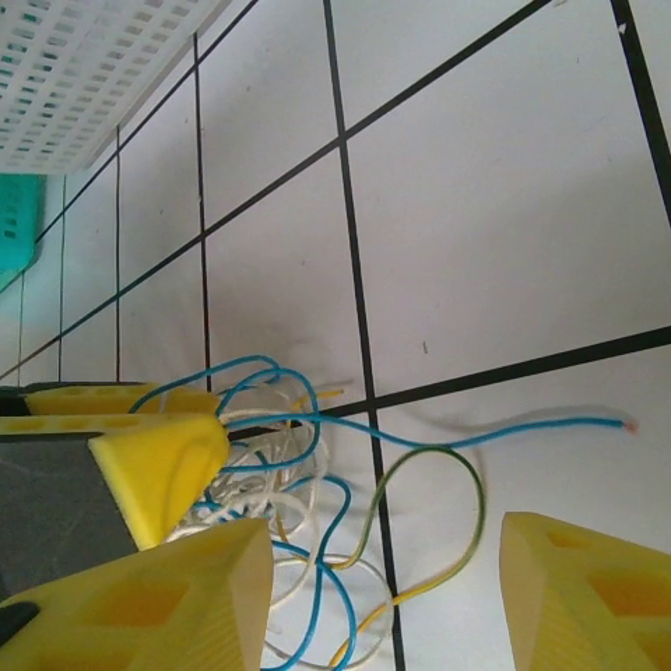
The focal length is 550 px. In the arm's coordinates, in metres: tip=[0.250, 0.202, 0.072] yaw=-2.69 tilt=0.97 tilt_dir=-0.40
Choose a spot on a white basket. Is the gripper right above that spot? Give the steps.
White basket: at (31, 80)
Spot straight below the gripper: (555, 512)
Gap right in the image ≈ -0.224 m
Gap up in the image ≈ 0.204 m
Image right, in the arm's axes = (cos(yaw), sin(yaw)) = (cos(-2.69), sin(-2.69)) = (-0.900, -0.436)
Image up, in the arm's axes = (-sin(yaw), cos(yaw)) = (0.436, -0.900)
Move = gap right × image right + gap up × image up = -0.224 × (-0.900, -0.436) + 0.204 × (0.436, -0.900) = (0.291, -0.086) m
Goal = tip + move = (0.250, 0.202) + (0.291, -0.086) = (0.541, 0.116) m
Length of the move = √(0.291² + (-0.086)²) = 0.303 m
Lined up (within 0.02 m)? 0.303 ≥ 0.02, so no
